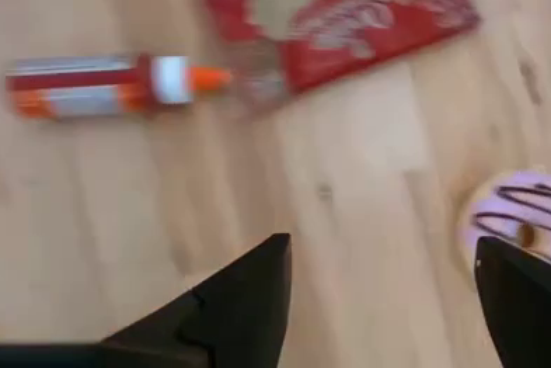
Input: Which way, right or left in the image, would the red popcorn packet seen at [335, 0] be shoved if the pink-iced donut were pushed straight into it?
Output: Left.
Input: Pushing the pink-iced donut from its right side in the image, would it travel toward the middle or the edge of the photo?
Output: The middle.
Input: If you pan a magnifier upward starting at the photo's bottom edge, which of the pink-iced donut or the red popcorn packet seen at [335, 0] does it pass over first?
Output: The pink-iced donut.
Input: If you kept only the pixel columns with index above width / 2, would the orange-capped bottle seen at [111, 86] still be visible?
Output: No.
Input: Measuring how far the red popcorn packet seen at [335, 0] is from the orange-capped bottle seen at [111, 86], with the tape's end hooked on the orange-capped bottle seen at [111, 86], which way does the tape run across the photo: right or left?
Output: Right.
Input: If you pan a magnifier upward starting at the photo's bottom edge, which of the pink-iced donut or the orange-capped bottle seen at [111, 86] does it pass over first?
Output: The pink-iced donut.
